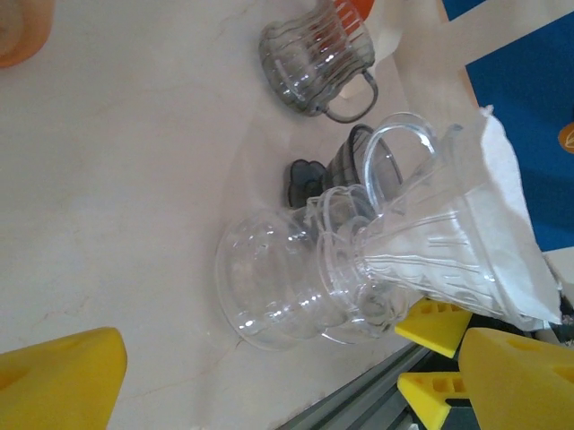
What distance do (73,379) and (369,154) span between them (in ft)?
0.487

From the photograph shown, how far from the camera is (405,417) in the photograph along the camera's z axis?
39.7cm

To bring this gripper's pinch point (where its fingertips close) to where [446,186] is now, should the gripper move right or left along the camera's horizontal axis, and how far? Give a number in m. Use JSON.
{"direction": "right", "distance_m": 0.066}

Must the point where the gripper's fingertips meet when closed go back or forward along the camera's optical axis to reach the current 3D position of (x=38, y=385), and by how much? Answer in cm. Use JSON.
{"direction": "back", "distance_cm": 3.0}

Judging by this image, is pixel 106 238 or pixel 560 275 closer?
pixel 106 238

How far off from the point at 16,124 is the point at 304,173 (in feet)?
0.768

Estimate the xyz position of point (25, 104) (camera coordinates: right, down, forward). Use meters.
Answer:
(-0.141, -0.059, 0.187)

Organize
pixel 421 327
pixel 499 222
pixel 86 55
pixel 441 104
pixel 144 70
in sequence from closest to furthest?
pixel 499 222 → pixel 86 55 → pixel 144 70 → pixel 421 327 → pixel 441 104

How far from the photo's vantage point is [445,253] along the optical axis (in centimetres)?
15.1

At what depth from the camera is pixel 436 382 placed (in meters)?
0.245

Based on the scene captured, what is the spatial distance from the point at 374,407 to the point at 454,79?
706 mm

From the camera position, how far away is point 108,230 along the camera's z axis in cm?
20.2

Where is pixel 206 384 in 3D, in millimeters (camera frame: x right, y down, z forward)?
(-51, 108, 221)

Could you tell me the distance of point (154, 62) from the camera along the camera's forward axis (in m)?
0.264

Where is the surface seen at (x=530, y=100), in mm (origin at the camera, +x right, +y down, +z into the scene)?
(478, -224, 686)

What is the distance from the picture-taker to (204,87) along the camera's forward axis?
299 mm

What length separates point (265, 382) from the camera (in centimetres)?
25.7

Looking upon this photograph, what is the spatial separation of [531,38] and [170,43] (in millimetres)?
734

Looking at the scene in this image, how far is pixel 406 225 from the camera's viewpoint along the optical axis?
0.167 metres

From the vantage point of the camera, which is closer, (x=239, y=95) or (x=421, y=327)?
(x=421, y=327)

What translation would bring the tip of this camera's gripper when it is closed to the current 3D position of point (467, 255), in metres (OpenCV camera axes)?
(0.072, -0.018, 0.049)

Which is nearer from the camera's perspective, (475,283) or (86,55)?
(475,283)

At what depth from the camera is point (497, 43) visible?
2.376ft

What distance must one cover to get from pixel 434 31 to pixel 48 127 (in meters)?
0.853

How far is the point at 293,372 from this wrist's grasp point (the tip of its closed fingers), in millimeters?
210

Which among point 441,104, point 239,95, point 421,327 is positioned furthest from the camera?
point 441,104

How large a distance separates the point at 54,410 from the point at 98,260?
13.9 centimetres
